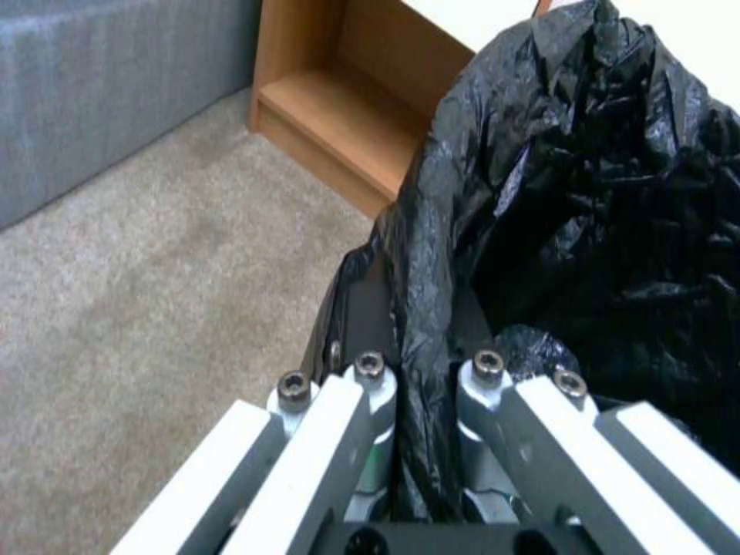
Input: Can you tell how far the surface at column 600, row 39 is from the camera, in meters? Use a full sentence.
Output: Along the camera's viewing axis, the surface at column 600, row 39 is 0.150 m out.
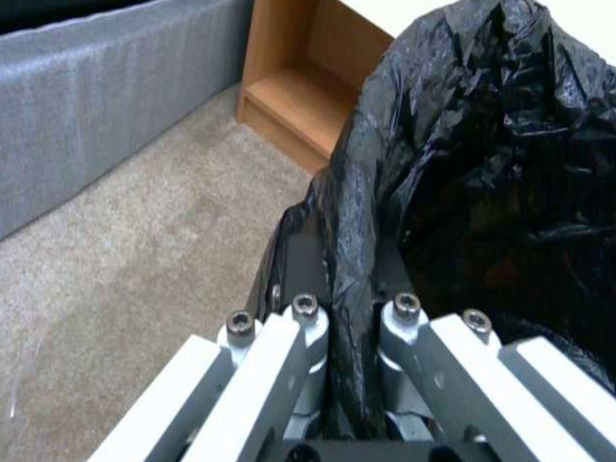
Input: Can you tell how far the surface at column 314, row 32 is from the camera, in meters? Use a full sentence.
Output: Along the camera's viewing axis, the surface at column 314, row 32 is 0.878 m out.
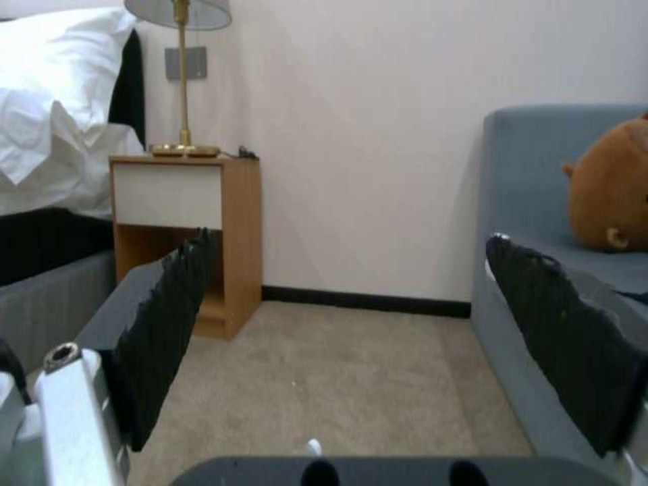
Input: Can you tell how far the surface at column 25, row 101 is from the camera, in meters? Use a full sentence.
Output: Along the camera's viewing axis, the surface at column 25, row 101 is 0.765 m out.
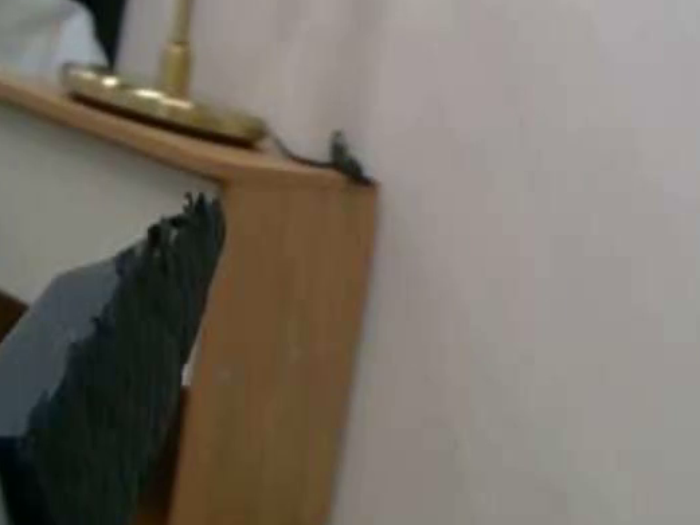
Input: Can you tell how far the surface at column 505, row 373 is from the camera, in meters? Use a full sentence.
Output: Along the camera's viewing axis, the surface at column 505, row 373 is 0.823 m out.
